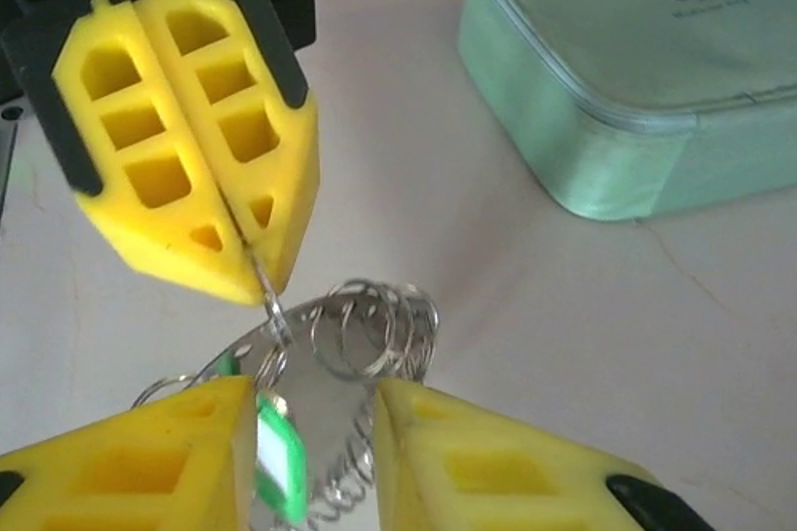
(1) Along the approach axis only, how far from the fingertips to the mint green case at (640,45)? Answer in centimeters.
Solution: approximately 30.7 centimeters
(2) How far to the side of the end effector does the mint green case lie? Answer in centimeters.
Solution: right by 19.6 centimeters
